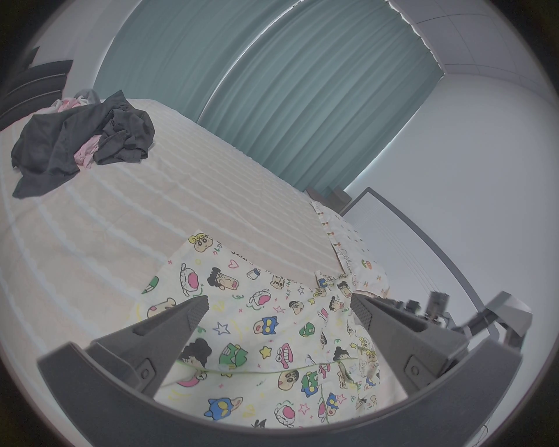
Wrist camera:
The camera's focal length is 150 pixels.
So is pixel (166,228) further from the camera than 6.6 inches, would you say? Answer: Yes.
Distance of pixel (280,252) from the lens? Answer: About 18.5 inches.
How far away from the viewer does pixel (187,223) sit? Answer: About 12.4 inches.
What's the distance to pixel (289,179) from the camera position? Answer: About 61.3 inches.
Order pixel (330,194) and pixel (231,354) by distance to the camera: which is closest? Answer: Pixel (231,354).
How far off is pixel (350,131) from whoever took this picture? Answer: About 50.3 inches.
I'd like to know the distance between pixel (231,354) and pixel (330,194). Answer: About 66.7 inches.
